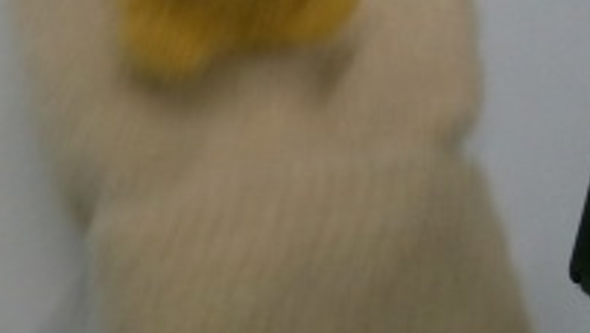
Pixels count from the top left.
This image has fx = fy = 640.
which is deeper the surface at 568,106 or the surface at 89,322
Probably the surface at 568,106.

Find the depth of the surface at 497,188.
Close to 161 millimetres.

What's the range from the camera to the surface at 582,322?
I'd estimate 151 millimetres.

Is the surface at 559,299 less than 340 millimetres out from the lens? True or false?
true

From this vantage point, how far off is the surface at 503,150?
165 millimetres.

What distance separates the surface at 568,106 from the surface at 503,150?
I'd say 23 millimetres.

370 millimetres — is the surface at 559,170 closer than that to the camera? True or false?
true

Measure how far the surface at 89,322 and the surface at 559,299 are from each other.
The distance is about 107 millimetres.

